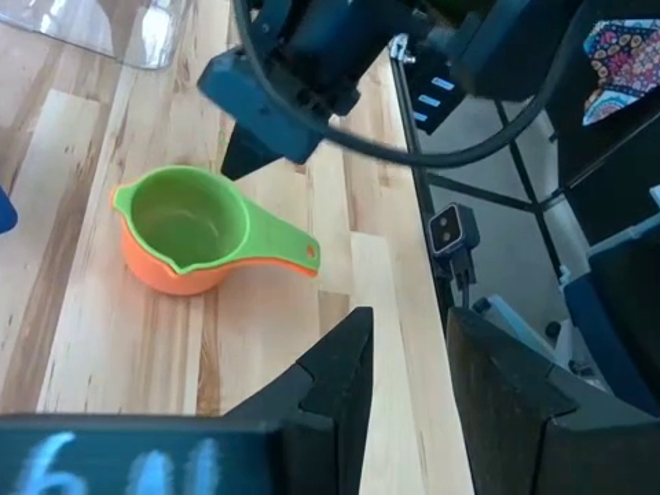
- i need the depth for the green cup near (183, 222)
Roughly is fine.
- It's about 36 cm away.
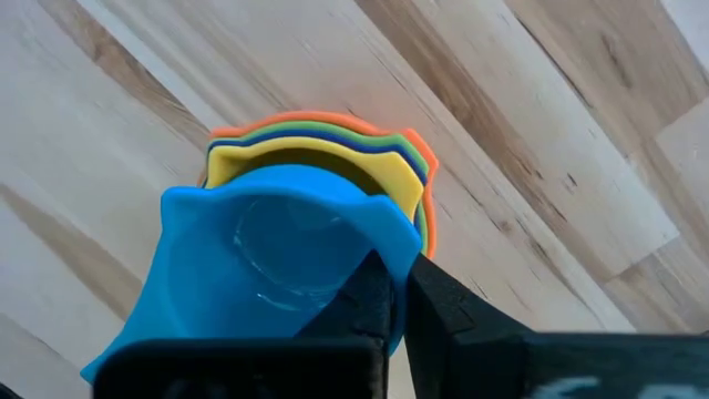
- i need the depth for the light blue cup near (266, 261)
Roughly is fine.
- It's about 12 cm away.
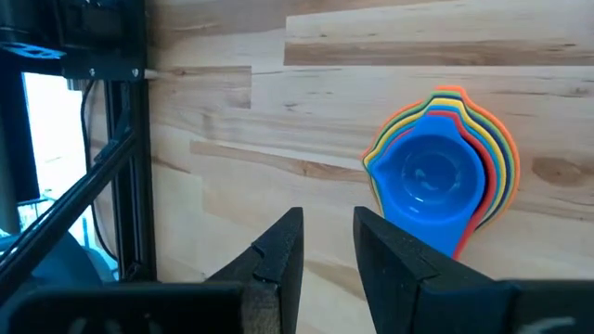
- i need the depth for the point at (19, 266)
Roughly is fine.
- It's about 32 cm away.
